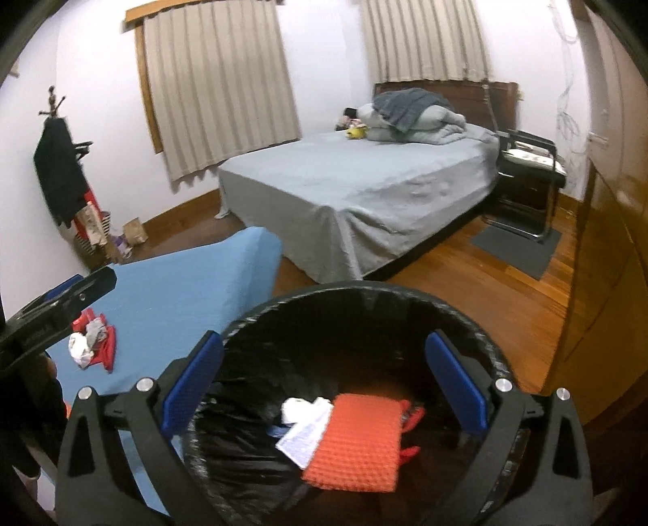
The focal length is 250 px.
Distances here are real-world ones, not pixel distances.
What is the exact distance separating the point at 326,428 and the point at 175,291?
355 mm

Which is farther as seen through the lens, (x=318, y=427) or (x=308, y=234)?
(x=308, y=234)

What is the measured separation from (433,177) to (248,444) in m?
1.16

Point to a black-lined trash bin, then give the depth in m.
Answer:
(365, 295), 0.316 m

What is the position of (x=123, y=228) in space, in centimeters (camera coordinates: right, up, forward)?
(-205.5, 37.8, 187.9)

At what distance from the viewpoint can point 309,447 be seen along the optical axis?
0.27 m

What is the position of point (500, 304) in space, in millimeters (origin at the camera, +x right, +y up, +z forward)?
(731, -163, 842)

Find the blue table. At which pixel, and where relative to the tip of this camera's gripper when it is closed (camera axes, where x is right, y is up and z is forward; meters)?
[182,283], offset (-0.279, 0.001, 0.295)

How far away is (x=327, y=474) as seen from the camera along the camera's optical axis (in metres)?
0.20

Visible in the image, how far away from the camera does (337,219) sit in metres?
0.76

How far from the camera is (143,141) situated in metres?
1.71

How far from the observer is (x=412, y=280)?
1060 millimetres

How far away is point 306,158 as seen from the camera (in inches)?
54.88

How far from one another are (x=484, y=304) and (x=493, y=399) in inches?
39.87

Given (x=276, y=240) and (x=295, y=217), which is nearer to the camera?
(x=276, y=240)

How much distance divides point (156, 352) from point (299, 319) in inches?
8.99

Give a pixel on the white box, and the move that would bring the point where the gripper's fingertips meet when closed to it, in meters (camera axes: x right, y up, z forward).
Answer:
(304,437), offset (-0.030, -0.198, 0.148)

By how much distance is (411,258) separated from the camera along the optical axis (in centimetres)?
117.9

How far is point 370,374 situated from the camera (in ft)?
1.08

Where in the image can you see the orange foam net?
[357, 441]

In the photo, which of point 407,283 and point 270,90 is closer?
point 407,283
